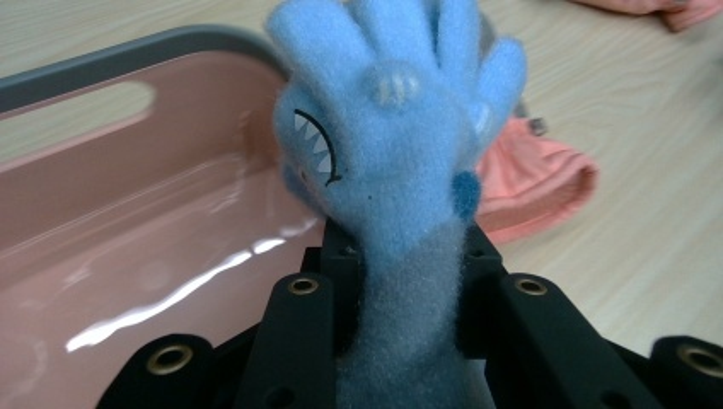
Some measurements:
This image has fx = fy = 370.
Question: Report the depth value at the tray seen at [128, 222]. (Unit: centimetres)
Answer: 20.6 cm

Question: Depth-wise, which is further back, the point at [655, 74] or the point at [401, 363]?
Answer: the point at [655, 74]

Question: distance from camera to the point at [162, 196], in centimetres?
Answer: 21.5 cm

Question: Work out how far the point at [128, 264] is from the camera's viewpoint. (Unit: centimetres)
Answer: 19.8 cm

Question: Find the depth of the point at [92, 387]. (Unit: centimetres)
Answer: 17.2 cm

